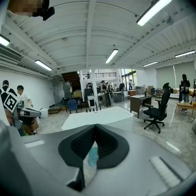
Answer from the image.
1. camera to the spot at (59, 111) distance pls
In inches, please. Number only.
146.0
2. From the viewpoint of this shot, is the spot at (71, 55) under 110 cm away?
No.
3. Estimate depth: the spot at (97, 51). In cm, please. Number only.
225.2
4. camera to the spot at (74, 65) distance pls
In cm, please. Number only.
343.6
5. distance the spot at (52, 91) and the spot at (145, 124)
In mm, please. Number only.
6624
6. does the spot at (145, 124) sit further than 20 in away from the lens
Yes.
